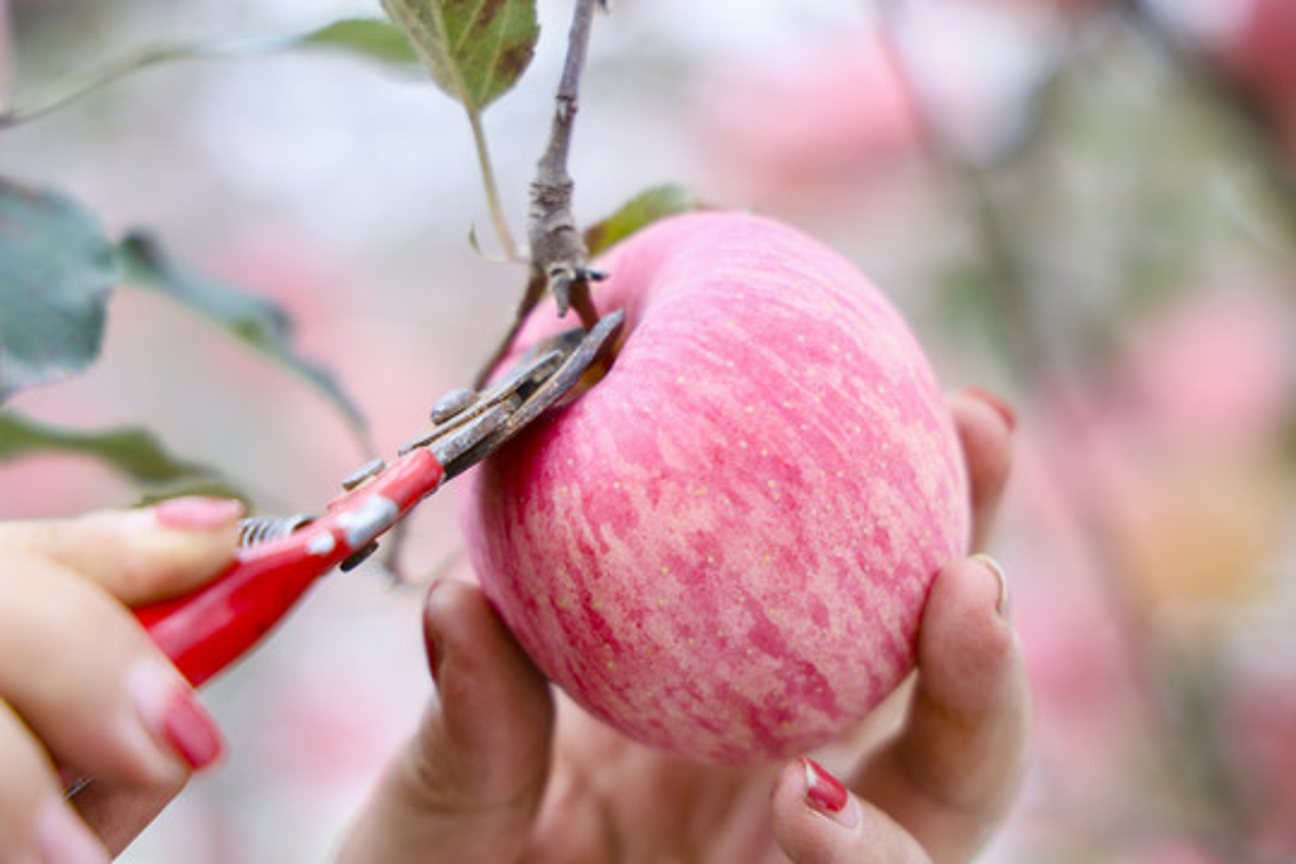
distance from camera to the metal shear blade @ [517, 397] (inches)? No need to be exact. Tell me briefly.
It's about 11 inches away.

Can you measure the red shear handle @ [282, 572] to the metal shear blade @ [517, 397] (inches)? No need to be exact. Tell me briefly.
2 inches or so.

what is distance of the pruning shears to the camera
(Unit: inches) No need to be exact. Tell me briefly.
10 inches from the camera.

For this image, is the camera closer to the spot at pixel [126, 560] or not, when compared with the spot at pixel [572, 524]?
yep

